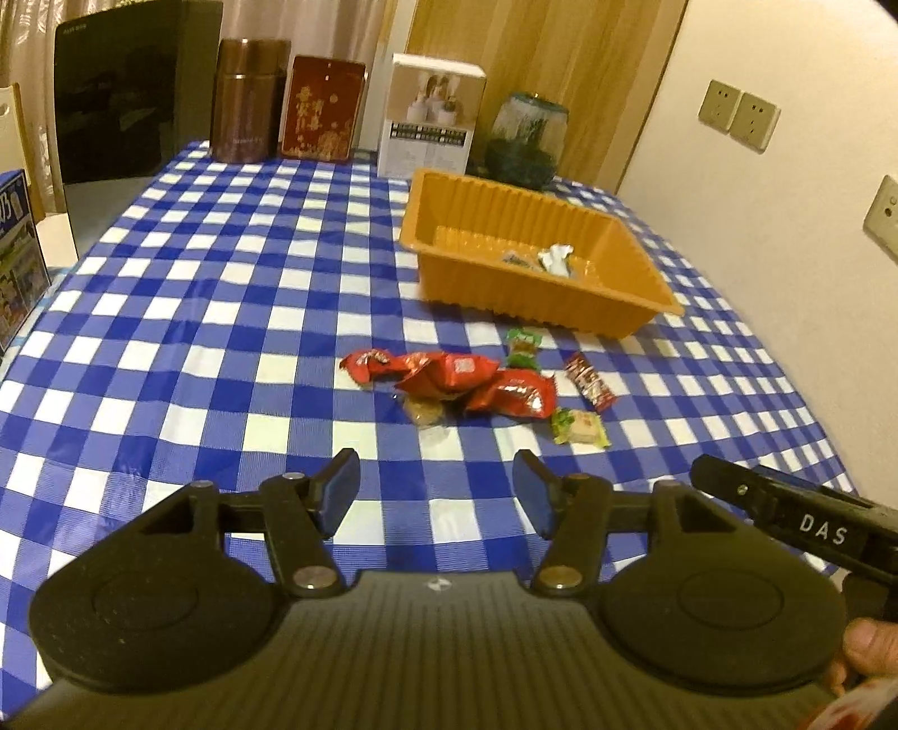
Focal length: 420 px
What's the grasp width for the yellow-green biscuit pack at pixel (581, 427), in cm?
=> 2.5 centimeters.
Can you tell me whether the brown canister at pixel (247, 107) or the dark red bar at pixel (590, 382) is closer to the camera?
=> The dark red bar.
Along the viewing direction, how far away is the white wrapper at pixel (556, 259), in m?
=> 0.444 meters.
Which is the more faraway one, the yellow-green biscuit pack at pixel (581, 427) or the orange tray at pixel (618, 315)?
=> The orange tray.
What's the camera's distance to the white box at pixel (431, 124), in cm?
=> 53.1 centimeters.
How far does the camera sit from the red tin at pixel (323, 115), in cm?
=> 52.3 centimeters.
